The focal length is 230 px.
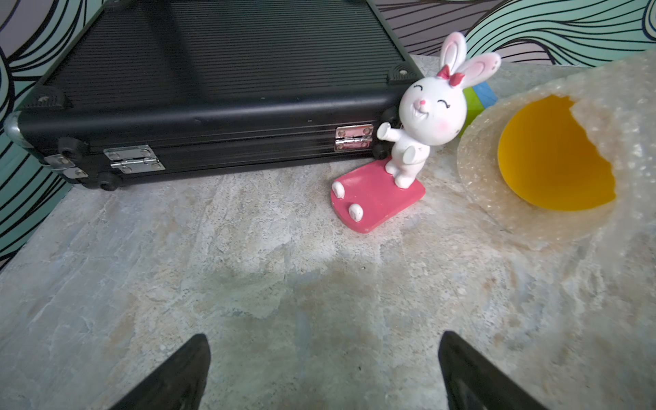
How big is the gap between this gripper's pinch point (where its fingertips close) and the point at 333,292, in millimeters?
61

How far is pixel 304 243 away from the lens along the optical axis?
0.571 ft

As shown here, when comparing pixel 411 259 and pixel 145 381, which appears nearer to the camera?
pixel 145 381

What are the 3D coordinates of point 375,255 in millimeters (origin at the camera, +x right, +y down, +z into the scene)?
(38, 33, 170)

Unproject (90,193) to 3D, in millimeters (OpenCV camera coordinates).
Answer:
(-197, -11, 193)

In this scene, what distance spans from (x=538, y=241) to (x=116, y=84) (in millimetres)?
338

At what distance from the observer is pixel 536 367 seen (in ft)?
0.447

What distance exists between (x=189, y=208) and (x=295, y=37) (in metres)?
0.180

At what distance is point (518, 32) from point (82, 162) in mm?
520

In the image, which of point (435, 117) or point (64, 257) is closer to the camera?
point (435, 117)

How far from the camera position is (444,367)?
3.58 inches

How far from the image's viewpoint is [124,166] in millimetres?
172

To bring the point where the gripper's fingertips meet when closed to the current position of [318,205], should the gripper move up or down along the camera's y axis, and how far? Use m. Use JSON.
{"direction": "up", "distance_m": 0.053}

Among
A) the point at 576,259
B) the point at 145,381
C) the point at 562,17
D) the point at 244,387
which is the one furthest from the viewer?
the point at 562,17

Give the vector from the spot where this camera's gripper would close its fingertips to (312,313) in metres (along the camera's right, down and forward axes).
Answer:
(-0.008, 0.014, 0.054)

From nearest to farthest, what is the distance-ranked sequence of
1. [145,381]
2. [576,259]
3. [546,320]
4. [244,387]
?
[145,381] → [244,387] → [546,320] → [576,259]

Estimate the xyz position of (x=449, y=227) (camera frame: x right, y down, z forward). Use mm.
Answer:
(100, 14, 183)

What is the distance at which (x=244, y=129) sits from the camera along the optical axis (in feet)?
0.545

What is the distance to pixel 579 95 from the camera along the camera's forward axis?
139mm

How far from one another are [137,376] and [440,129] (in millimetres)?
224

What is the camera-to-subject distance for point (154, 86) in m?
0.170

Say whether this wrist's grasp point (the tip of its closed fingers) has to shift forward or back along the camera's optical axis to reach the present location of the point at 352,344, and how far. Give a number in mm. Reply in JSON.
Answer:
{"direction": "forward", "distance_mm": 45}

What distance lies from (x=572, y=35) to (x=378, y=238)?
424mm

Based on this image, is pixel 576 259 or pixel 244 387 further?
pixel 576 259

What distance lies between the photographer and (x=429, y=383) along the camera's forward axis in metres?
0.131

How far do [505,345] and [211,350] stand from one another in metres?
0.180

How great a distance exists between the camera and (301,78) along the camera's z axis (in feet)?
0.608
